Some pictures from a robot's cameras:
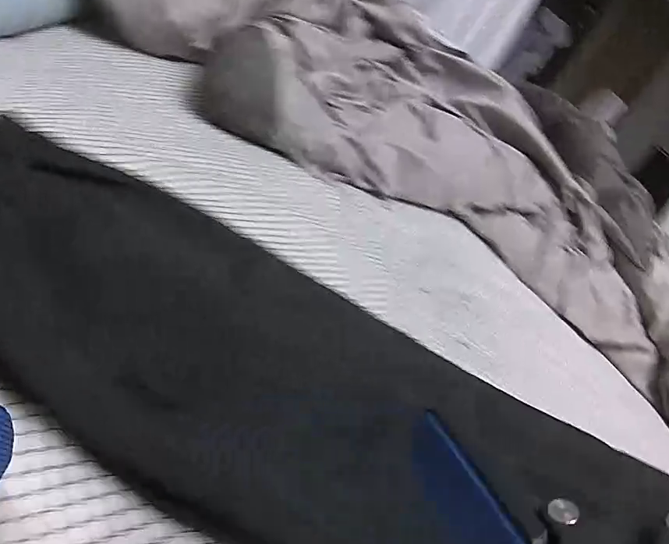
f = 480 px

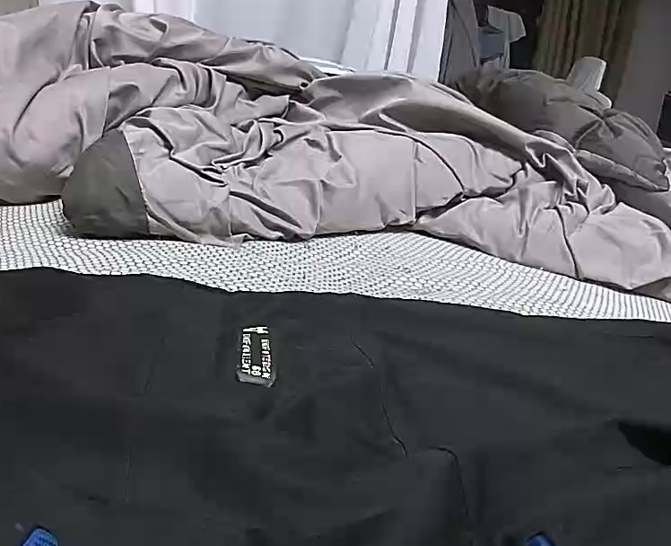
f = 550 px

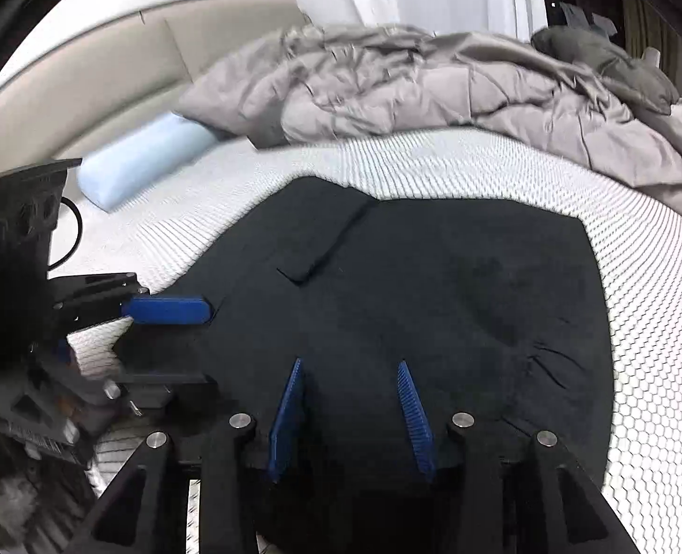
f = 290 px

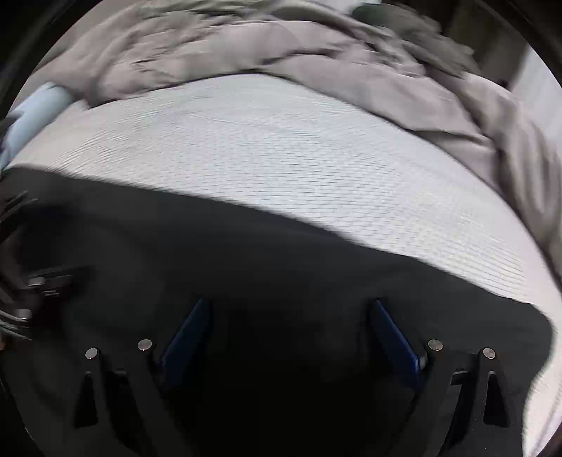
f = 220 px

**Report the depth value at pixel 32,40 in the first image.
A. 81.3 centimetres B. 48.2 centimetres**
B. 48.2 centimetres

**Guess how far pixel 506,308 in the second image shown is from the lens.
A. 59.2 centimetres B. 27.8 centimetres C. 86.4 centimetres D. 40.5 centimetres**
A. 59.2 centimetres

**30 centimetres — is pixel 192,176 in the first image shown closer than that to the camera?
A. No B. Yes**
A. No

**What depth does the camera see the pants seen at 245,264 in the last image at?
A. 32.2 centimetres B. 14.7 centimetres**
B. 14.7 centimetres

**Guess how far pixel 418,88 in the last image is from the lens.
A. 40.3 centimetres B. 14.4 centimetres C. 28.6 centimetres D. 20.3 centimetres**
C. 28.6 centimetres

